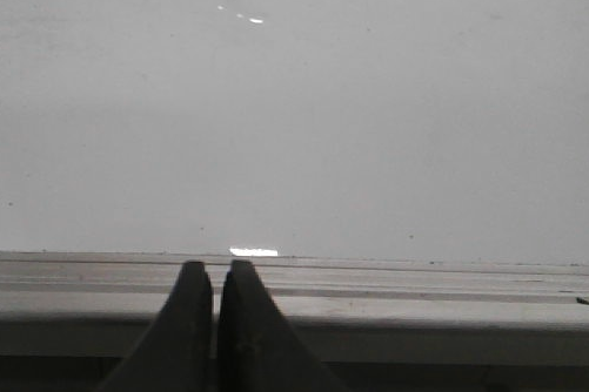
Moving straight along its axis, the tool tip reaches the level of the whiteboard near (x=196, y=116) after 72 mm.
